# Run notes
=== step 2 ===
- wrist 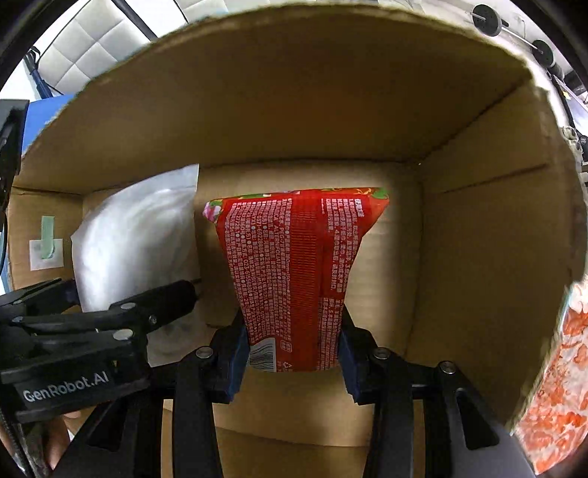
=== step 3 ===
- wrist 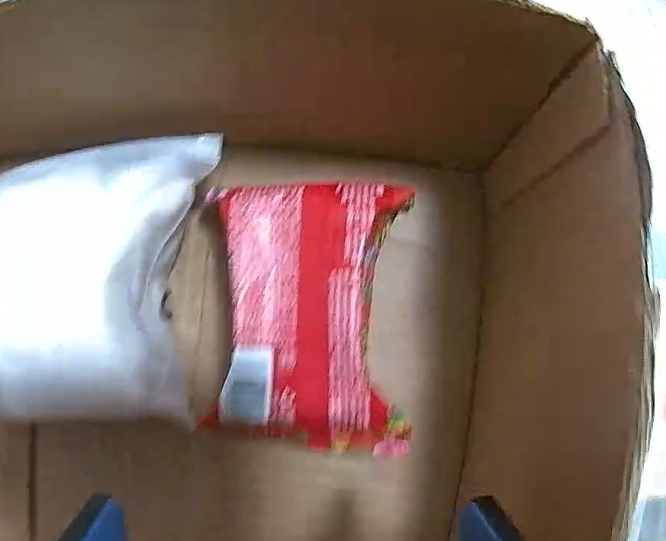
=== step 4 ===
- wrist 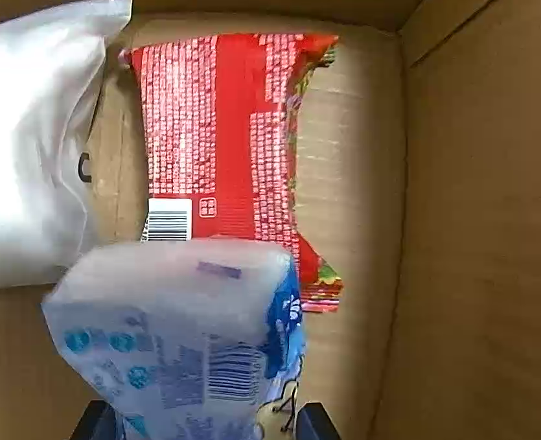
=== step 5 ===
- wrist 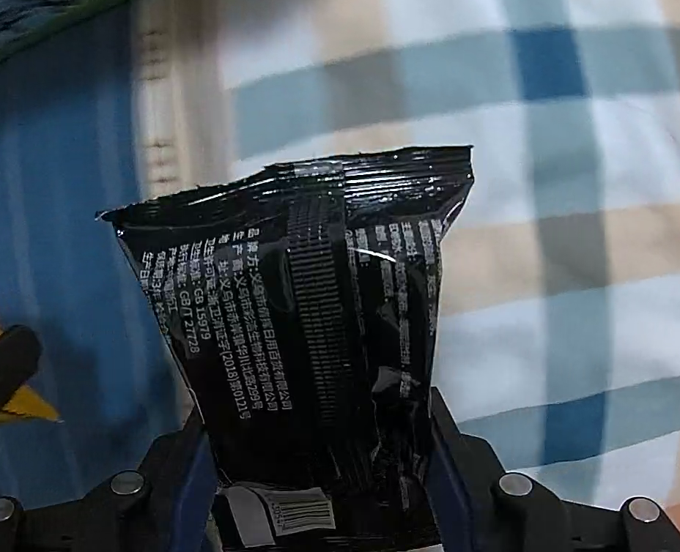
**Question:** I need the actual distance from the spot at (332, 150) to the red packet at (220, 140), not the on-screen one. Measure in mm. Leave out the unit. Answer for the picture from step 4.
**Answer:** 46

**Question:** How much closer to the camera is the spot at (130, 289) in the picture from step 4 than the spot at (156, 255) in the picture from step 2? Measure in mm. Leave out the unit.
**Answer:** 21

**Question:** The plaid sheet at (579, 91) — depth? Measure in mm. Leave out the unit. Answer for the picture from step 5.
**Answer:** 132

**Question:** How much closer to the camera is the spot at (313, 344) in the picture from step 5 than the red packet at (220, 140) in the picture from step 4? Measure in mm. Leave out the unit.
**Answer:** 46

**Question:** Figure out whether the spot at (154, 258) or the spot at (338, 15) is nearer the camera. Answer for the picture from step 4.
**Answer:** spot at (154, 258)

